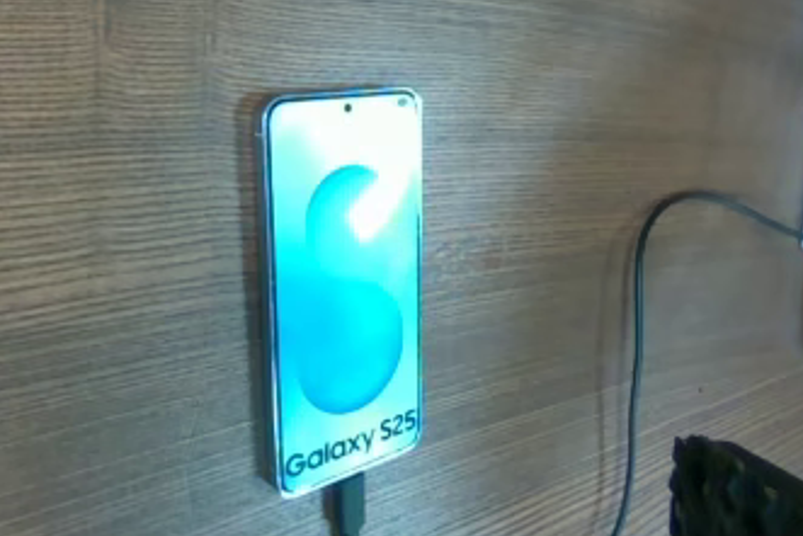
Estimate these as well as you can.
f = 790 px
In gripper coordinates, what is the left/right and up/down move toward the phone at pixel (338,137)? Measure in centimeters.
0.6 centimetres to the right and 3.1 centimetres down.
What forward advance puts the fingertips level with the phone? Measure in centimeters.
Around 18.6 centimetres.
